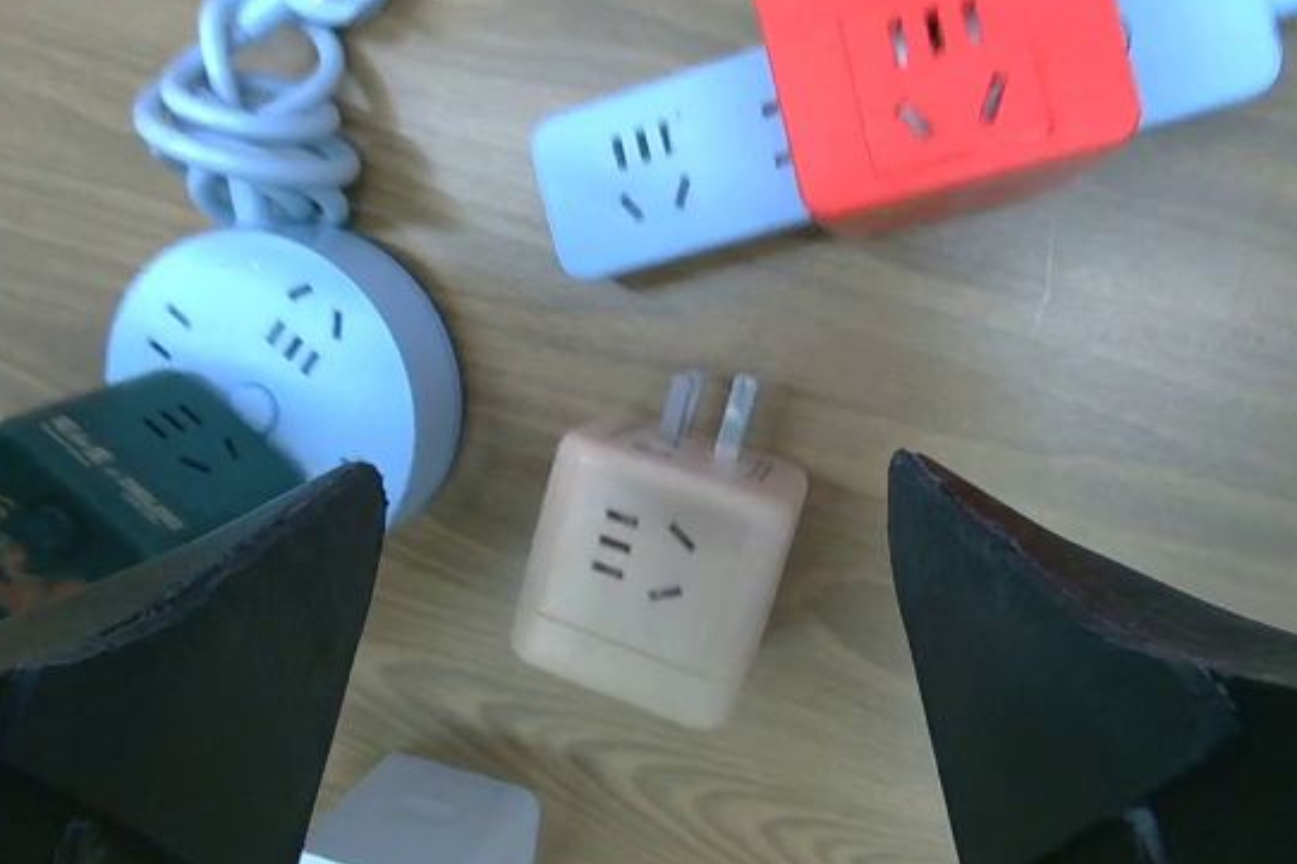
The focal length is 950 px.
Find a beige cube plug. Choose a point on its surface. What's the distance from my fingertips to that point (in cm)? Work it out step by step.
Where the fingertips would meet: at (631, 481), depth ≈ 14.9 cm
Beige cube plug: at (656, 580), depth ≈ 21.4 cm
Ahead = object depth - fingertip depth = 21.4 - 14.9 = 6.5 cm
Right of the fingertips ≈ 0.3 cm
Down from the fingertips ≈ 3.1 cm
Total distance = sqrt(ahead^2 + right^2 + down^2) = sqrt(6.5^2 + 0.3^2 + 3.1^2) = 7.2 cm
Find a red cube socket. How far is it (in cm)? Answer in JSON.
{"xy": [936, 15], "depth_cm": 16.5}
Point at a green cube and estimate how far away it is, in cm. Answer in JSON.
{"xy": [99, 472], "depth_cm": 22.0}
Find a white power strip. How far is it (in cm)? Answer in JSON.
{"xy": [664, 171], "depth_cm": 23.8}
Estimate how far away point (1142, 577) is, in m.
0.095
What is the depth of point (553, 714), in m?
0.284
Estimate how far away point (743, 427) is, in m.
0.263
